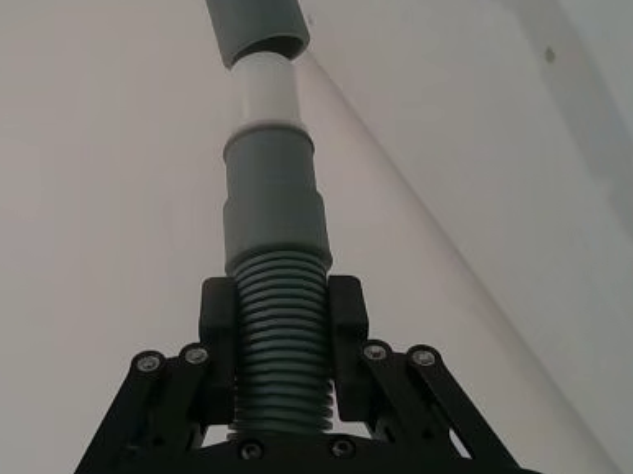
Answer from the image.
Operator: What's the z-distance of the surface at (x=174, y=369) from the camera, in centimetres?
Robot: 14.1 centimetres.
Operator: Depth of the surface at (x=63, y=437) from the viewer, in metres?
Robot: 0.395 metres.
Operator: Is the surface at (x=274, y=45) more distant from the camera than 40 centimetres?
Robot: No.
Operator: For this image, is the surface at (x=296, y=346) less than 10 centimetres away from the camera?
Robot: No.
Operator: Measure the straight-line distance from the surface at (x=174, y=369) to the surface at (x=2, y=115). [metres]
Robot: 0.472 metres.
